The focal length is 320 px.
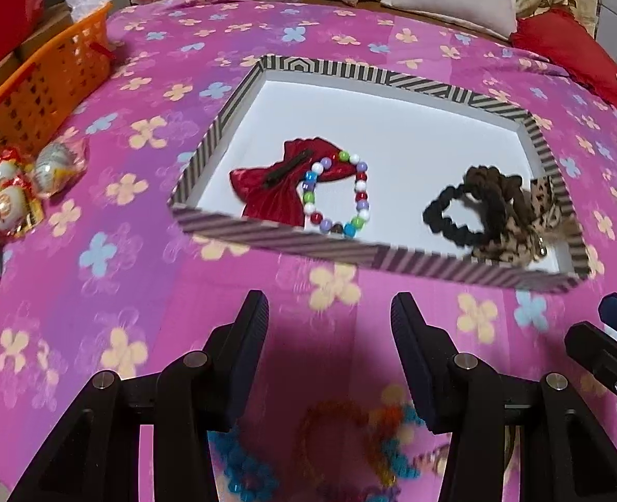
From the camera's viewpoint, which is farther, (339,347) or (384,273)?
(384,273)

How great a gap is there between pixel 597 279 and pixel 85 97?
0.678m

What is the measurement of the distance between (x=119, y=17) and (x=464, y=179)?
72.9 centimetres

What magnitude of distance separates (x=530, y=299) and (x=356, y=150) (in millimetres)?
205

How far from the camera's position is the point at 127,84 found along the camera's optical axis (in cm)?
36.1

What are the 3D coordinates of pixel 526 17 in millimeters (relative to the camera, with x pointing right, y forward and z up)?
(686, 632, 729)

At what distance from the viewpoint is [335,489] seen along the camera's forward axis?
5.95 inches

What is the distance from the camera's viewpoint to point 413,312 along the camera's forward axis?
0.105 meters

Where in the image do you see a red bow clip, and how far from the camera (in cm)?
(270, 191), 23.7 cm

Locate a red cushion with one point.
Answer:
[582, 56]

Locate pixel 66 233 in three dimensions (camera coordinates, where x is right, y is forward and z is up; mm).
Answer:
(-224, 234, 11)

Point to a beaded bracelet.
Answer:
[338, 196]

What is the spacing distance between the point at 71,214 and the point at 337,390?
0.907 ft

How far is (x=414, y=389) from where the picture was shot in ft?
0.280

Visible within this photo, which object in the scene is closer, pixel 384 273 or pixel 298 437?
pixel 298 437

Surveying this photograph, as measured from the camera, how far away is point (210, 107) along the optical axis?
0.994 ft

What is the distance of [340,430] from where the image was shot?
170 mm

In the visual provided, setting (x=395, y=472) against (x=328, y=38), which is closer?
(x=395, y=472)

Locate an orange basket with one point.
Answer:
(36, 87)

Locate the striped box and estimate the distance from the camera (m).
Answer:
(374, 259), 0.210 m

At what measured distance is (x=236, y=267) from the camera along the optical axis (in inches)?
8.88

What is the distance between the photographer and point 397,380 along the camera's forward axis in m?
0.187
